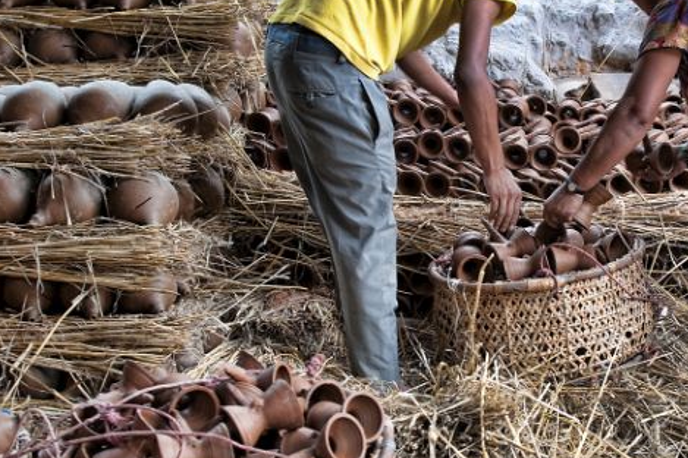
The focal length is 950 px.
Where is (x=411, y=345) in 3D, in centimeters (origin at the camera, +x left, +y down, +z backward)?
(-25, 42, -344)

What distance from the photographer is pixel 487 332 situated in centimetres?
286

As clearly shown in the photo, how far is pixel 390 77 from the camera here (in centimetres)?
485

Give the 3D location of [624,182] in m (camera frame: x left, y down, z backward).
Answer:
(-1.14, -0.19, -3.75)

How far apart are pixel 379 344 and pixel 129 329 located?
810 mm

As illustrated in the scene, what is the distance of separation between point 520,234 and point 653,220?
88cm

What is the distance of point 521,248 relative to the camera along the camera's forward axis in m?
2.99

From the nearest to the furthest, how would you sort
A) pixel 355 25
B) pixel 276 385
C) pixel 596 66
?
pixel 276 385 → pixel 355 25 → pixel 596 66

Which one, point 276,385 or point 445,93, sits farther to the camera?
point 445,93

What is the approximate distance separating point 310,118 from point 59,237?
2.96ft

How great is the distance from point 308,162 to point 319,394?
115 centimetres

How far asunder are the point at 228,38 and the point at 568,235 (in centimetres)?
163

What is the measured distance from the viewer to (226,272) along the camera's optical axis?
3.78 meters

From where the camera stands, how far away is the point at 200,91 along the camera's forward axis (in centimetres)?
357

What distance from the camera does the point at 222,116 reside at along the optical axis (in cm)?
367

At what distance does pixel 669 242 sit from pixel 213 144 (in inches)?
69.4

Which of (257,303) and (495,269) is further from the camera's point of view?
(257,303)

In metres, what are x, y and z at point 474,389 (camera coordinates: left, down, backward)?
(-0.36, 0.44, -2.60)

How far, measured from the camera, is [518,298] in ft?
9.16

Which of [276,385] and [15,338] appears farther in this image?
[15,338]

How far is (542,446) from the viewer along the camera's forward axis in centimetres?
246

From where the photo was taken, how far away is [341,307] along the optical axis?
306cm

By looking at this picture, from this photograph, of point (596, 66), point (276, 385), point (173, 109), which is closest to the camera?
point (276, 385)
